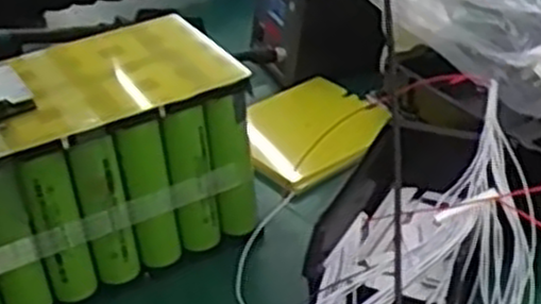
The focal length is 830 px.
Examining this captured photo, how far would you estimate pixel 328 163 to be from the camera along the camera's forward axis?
28.20 inches

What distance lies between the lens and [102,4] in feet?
3.295

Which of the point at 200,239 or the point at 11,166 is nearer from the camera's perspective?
the point at 11,166

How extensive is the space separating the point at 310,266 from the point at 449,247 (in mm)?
92

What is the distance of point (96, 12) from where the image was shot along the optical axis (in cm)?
100.8

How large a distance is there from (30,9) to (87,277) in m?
0.480

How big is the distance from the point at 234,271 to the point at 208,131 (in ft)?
0.355

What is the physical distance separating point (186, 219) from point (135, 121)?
0.308 feet

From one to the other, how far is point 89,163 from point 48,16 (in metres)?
0.482

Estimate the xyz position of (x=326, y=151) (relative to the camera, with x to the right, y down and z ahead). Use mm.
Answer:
(48, 0, 709)

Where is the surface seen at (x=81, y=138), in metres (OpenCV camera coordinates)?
(-0.122, -0.008, 0.541)

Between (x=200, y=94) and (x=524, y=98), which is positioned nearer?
(x=200, y=94)

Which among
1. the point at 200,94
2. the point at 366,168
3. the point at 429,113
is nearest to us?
the point at 200,94

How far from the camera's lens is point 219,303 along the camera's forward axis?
0.581 meters

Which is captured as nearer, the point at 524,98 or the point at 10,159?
the point at 10,159

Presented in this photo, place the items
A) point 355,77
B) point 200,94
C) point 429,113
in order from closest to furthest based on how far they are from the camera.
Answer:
point 200,94
point 429,113
point 355,77

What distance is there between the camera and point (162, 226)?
0.608 m

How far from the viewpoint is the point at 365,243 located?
24.07 inches

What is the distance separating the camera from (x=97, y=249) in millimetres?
587

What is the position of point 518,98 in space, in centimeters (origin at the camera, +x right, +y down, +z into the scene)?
(20.9, -4.5, 69.6)

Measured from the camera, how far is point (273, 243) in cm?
66.4

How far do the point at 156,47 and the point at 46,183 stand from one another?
14.3 cm

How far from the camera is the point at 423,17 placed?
0.712 meters
